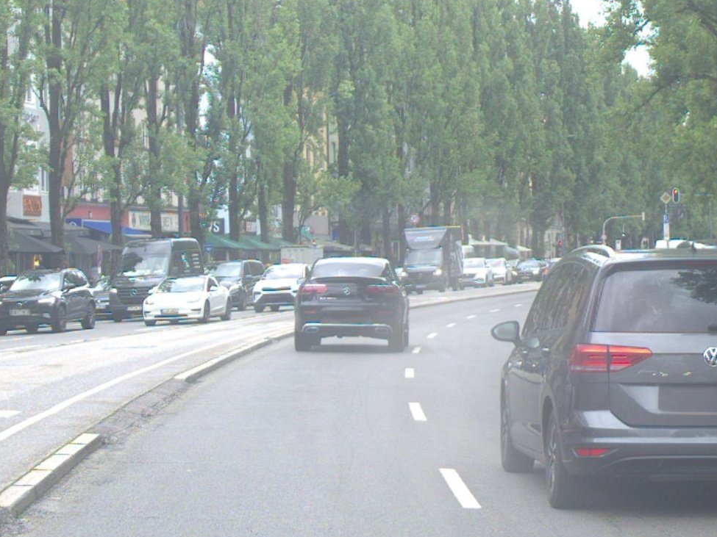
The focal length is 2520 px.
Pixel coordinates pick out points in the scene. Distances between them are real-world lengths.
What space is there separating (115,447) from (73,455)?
5.45 ft

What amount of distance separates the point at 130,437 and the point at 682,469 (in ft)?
24.3

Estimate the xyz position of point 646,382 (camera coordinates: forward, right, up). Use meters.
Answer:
(14.75, 1.68, -0.66)

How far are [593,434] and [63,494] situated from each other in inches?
143

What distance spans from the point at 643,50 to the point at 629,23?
0.75 metres

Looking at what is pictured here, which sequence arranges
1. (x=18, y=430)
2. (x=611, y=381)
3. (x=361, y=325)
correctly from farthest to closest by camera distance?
(x=361, y=325) → (x=18, y=430) → (x=611, y=381)

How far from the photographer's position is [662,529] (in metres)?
14.5

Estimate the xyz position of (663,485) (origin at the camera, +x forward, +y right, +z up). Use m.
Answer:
(15.11, 1.82, -1.29)

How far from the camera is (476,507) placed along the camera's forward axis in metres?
15.7

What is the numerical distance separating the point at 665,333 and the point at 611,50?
4809 cm

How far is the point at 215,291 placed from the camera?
72780 millimetres

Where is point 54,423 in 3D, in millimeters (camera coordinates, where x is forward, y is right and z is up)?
(21881, -2650, -1344)

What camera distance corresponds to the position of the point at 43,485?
15.9 metres

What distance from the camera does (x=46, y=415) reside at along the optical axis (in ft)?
75.9

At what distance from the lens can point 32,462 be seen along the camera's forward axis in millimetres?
17696

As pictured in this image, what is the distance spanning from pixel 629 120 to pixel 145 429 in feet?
148

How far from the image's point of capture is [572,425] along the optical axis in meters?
15.7

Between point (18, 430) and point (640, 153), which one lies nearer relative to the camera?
point (18, 430)

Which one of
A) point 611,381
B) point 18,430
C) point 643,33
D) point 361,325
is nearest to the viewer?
point 611,381

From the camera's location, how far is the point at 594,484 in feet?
49.5

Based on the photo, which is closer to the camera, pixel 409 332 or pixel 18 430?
pixel 18 430

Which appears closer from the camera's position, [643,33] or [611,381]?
[611,381]

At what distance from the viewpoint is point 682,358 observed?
14.7 m
